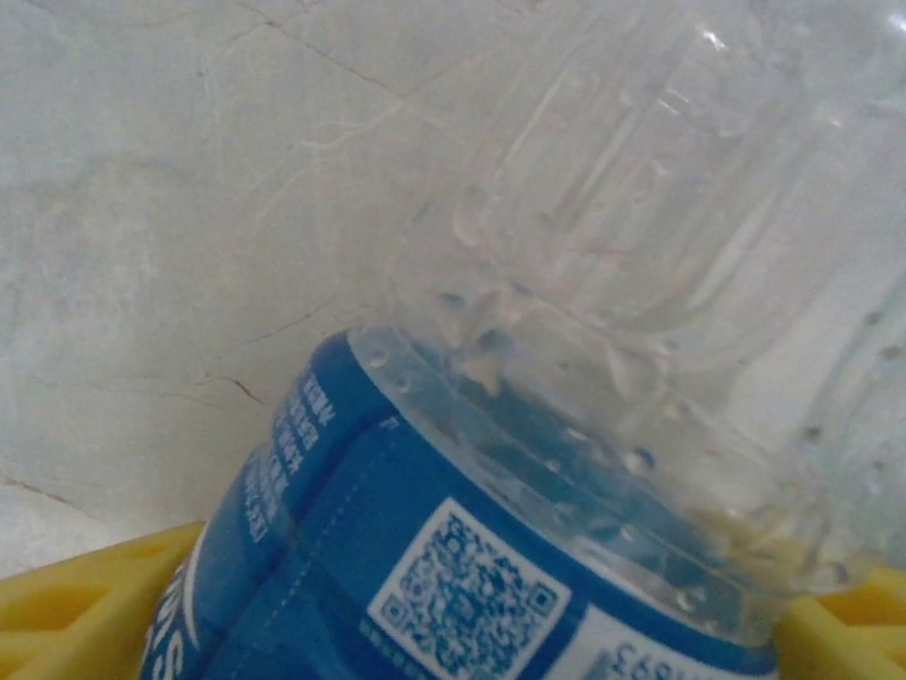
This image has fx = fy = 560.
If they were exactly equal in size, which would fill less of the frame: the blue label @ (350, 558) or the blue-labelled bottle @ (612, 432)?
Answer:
The blue-labelled bottle.
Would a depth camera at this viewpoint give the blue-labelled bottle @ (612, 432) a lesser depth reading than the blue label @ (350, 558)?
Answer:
No.
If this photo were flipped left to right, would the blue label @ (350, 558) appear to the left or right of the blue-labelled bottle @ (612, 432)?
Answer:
Right.
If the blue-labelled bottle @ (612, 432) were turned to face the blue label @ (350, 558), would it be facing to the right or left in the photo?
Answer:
Left.
